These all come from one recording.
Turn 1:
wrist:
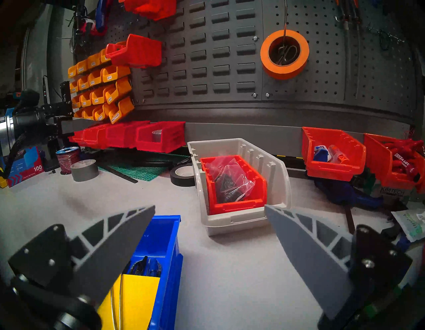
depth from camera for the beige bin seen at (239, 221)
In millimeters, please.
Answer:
approximately 241 millimetres
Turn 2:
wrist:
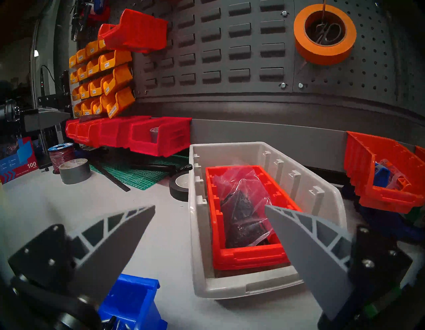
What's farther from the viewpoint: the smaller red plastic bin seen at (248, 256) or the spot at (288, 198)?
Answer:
the spot at (288, 198)
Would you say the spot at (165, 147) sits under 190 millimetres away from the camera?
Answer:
no
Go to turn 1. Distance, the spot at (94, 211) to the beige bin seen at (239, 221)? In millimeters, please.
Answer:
approximately 339 millimetres
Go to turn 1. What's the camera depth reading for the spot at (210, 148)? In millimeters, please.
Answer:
approximately 430 millimetres
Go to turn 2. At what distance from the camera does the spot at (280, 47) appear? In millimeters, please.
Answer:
approximately 300 millimetres
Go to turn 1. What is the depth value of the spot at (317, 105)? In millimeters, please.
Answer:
approximately 395 millimetres
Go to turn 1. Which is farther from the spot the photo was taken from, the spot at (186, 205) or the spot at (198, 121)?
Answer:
the spot at (198, 121)
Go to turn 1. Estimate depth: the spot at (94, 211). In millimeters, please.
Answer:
approximately 352 millimetres
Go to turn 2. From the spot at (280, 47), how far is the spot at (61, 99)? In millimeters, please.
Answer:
approximately 796 millimetres
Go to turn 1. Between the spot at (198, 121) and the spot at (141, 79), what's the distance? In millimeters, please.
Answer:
approximately 276 millimetres
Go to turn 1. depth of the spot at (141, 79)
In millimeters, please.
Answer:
approximately 578 millimetres
